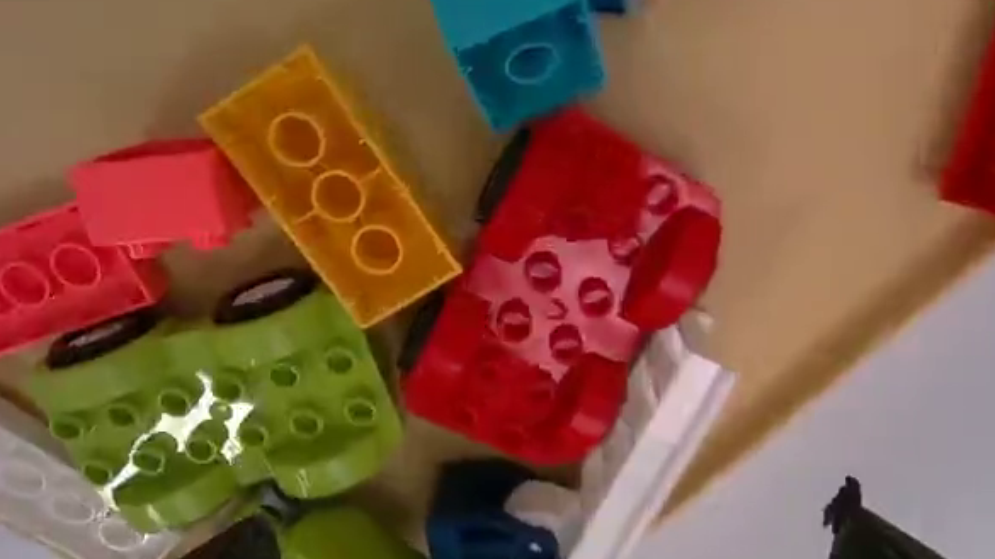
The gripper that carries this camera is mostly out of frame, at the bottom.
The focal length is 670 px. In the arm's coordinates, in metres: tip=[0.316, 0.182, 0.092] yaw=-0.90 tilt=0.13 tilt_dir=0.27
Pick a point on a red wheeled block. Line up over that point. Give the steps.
Red wheeled block: pixel (548, 301)
Going straight down, the gripper lands at: (538, 326)
Gap right in the picture ≈ 0.003 m
Gap up in the picture ≈ 0.008 m
Picture right, in the arm's axes = (cos(yaw), sin(yaw)) = (cos(-0.90), sin(-0.90)) = (0.622, -0.783)
Picture up, in the arm's axes = (-sin(yaw), cos(yaw)) = (0.783, 0.622)
Move = gap right * picture right + gap up * picture up = 0.003 * (0.622, -0.783) + 0.008 * (0.783, 0.622) = (0.008, 0.003) m
Target = tip + move = (0.316, 0.182) + (0.008, 0.003) = (0.324, 0.185) m
Length of the move = sqrt(0.008^2 + 0.003^2) = 0.009 m
Lined up before the move (within 0.02 m)? 0.009 < 0.02, so yes
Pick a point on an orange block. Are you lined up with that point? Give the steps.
Orange block: pixel (335, 191)
Going straight down, the gripper lands at: (538, 326)
Gap right in the picture ≈ -0.050 m
Gap up in the picture ≈ 0.037 m
Picture right, in the arm's axes = (cos(yaw), sin(yaw)) = (cos(-0.90), sin(-0.90)) = (0.622, -0.783)
Picture up, in the arm's axes = (-sin(yaw), cos(yaw)) = (0.783, 0.622)
Move = gap right * picture right + gap up * picture up = -0.050 * (0.622, -0.783) + 0.037 * (0.783, 0.622) = (-0.002, 0.062) m
Target = tip + move = (0.316, 0.182) + (-0.002, 0.062) = (0.314, 0.244) m
Length of the move = sqrt((-0.002)^2 + 0.062^2) = 0.062 m
Lined up (within 0.02 m)? 0.062 >= 0.02, so no
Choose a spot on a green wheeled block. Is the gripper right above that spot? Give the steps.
Green wheeled block: pixel (218, 405)
Going straight down, the gripper lands at: (538, 326)
Gap right in the picture ≈ -0.090 m
Gap up in the picture ≈ -0.022 m
Picture right, in the arm's axes = (cos(yaw), sin(yaw)) = (cos(-0.90), sin(-0.90)) = (0.622, -0.783)
Picture up, in the arm's axes = (-sin(yaw), cos(yaw)) = (0.783, 0.622)
Move = gap right * picture right + gap up * picture up = -0.090 * (0.622, -0.783) + (-0.022) * (0.783, 0.622) = (-0.073, 0.057) m
Target = tip + move = (0.316, 0.182) + (-0.073, 0.057) = (0.243, 0.239) m
Length of the move = sqrt((-0.073)^2 + 0.057^2) = 0.093 m
Lined up (within 0.02 m)? 0.093 >= 0.02, so no
